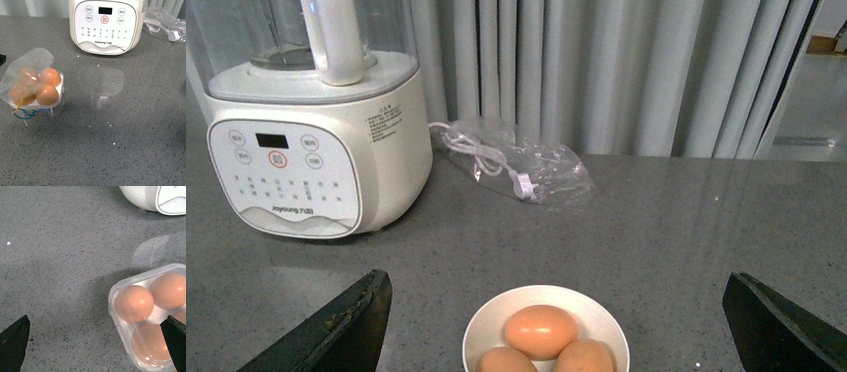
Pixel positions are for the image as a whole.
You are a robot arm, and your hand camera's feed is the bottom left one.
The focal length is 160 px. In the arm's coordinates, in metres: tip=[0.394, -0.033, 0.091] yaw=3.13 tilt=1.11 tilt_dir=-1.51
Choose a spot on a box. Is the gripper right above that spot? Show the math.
Box: pixel (119, 321)
Going straight down, the gripper lands at: (99, 356)
Gap right in the picture ~ 0.025 m
Gap up in the picture ~ 0.030 m
Picture right, in the arm's axes = (cos(yaw), sin(yaw)) = (cos(3.13), sin(3.13)) = (-1.000, 0.012)
Picture up, in the arm's axes = (-sin(yaw), cos(yaw)) = (-0.012, -1.000)
Move = gap right * picture right + gap up * picture up = 0.025 * (-1.000, 0.012) + 0.030 * (-0.012, -1.000) = (-0.025, -0.030) m
Target = tip + move = (0.394, -0.033) + (-0.025, -0.030) = (0.369, -0.063) m
Length of the move = sqrt((-0.025)**2 + (-0.030)**2) = 0.039 m
Lined up (within 0.02 m)? 0.039 >= 0.02, so no
